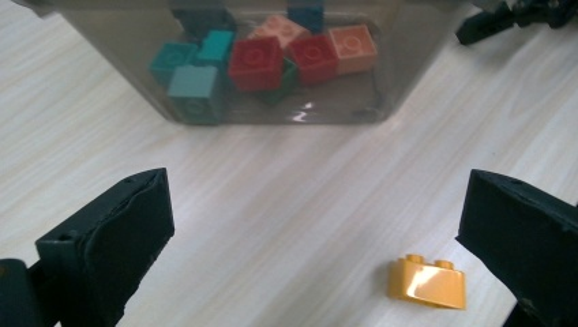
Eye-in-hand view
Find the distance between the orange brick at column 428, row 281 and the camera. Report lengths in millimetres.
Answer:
156
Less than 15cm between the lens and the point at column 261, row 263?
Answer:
no
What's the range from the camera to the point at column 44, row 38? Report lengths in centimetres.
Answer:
28.9
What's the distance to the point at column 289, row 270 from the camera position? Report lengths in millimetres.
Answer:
190
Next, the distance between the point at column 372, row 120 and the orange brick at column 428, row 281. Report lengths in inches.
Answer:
4.8
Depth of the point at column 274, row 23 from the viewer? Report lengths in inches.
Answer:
5.4
